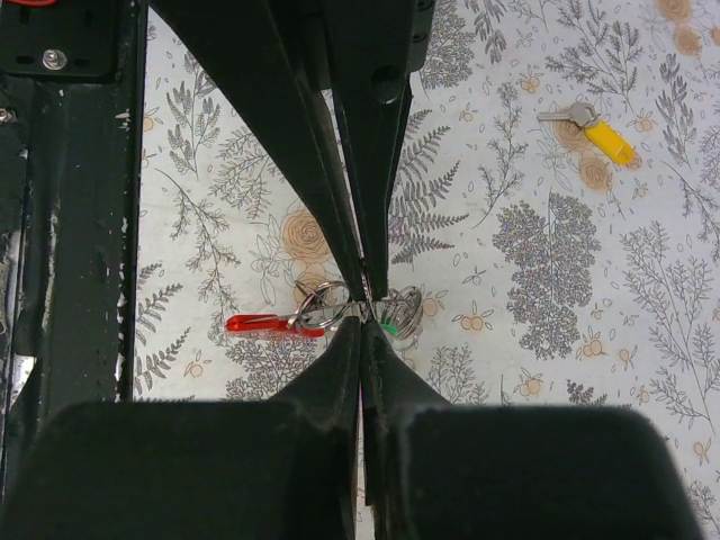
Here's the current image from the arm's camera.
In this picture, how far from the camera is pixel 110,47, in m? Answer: Looks like 0.301 meters.
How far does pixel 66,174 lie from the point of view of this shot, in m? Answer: Estimated at 0.287 meters.
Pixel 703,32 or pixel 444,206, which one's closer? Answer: That's pixel 444,206.
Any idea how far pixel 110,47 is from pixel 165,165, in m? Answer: Looks like 0.091 meters.
